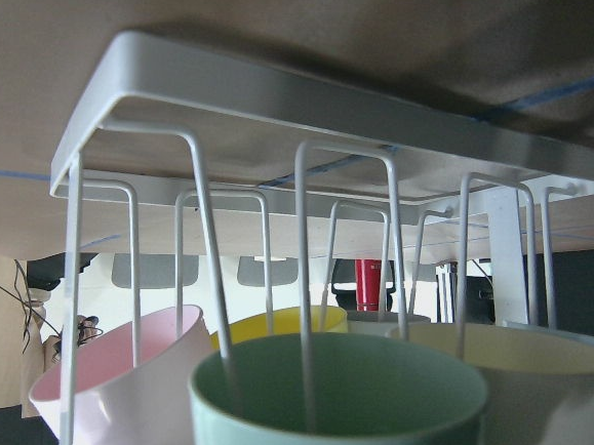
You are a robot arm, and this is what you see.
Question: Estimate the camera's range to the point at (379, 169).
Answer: 23.3 centimetres

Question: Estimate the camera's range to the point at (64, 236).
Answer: 43.8 centimetres

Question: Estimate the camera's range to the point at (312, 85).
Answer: 12.7 centimetres

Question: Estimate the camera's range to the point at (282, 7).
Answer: 9.7 centimetres

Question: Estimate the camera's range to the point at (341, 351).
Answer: 16.0 centimetres

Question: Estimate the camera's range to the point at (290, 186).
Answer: 26.5 centimetres

